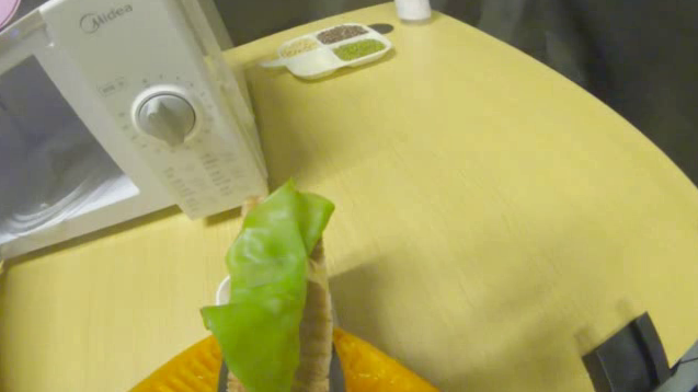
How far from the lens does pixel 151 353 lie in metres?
0.23

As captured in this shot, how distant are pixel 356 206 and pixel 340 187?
0.03m

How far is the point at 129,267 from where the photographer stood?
290 mm

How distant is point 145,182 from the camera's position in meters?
0.29

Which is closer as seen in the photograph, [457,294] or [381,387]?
[381,387]

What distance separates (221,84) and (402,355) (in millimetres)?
255

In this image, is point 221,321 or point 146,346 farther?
point 146,346

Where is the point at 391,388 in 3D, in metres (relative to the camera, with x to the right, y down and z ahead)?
(0.017, 0.069, 0.096)

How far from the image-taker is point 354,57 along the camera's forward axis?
0.48m

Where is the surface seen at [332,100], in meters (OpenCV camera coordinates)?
(-0.018, -0.137, 0.430)

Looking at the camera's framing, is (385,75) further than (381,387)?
Yes

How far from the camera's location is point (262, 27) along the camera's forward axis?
623 mm

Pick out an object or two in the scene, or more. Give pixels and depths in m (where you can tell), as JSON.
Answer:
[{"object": "divided dish", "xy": [333, 49], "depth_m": 0.503}, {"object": "big green lettuce leaf", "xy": [267, 298]}, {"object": "wooden table", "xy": [503, 188], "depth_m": 0.298}, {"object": "control dial", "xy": [164, 114], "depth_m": 0.207}, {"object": "microwave", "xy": [87, 101], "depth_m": 0.194}]

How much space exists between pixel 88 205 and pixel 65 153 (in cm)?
12.5

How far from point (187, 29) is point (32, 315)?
37.5 centimetres

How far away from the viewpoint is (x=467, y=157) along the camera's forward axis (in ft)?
1.08

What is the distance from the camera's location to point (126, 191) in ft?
1.00

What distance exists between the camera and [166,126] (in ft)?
0.69
